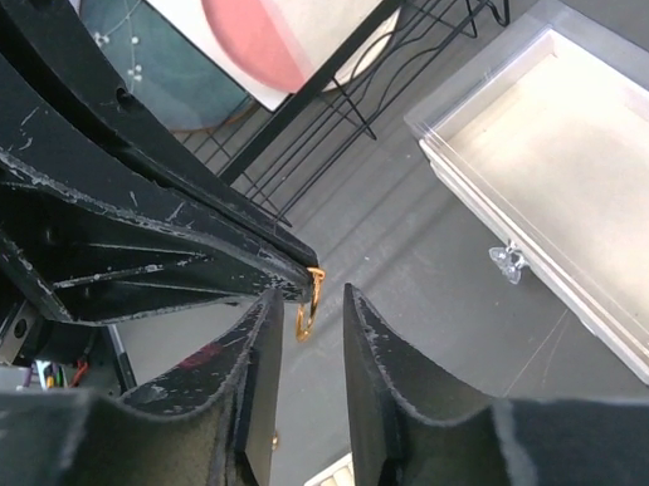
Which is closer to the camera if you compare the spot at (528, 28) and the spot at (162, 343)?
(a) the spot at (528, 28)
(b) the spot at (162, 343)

(a) the spot at (528, 28)

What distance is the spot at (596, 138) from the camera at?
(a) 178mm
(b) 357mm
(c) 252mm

(b) 357mm

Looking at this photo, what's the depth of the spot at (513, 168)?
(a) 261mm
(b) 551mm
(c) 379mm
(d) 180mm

(c) 379mm

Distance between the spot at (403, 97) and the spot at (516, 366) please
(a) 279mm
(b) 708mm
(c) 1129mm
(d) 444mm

(a) 279mm

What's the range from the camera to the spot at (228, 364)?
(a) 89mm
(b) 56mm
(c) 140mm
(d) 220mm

(a) 89mm

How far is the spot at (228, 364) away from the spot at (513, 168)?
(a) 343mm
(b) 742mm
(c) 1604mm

(a) 343mm

